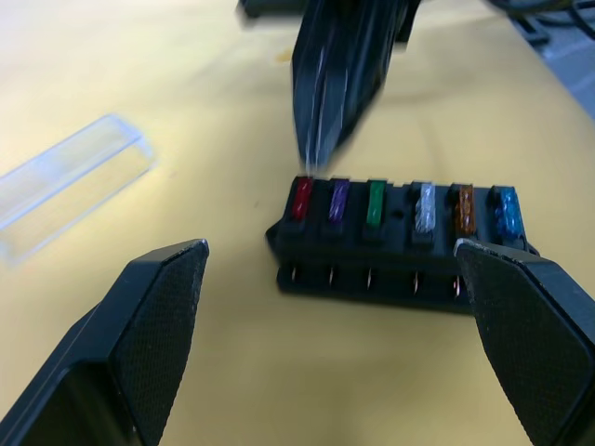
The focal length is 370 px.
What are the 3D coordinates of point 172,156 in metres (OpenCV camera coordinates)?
(-0.072, -0.038, 0.211)

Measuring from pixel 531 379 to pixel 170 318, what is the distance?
2.84 inches

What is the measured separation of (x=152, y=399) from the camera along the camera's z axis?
6.7cm

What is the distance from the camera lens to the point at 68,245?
0.182 metres

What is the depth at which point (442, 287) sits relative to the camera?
0.137 metres

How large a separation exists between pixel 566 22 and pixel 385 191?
0.234m

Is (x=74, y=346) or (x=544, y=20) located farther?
(x=544, y=20)

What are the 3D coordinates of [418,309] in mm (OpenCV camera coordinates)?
(48, 35, 144)

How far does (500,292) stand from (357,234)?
0.062m

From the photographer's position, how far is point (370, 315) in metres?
0.146

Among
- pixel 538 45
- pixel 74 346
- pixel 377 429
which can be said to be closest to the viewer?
pixel 74 346

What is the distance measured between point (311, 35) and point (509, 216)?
9.3cm

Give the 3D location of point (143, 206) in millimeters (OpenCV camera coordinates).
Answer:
(-81, -8, 192)

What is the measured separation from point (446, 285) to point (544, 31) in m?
0.231

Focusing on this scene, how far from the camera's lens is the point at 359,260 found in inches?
5.40

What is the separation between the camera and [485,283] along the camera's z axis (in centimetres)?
8.7

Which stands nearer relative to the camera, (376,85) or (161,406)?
(161,406)

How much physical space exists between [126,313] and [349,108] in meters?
0.091

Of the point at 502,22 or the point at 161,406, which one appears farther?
the point at 502,22

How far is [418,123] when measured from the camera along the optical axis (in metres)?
0.204

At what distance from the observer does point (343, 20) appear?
4.73 inches

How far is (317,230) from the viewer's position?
14.0 cm

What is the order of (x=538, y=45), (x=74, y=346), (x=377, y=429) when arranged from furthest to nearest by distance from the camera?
(x=538, y=45), (x=377, y=429), (x=74, y=346)
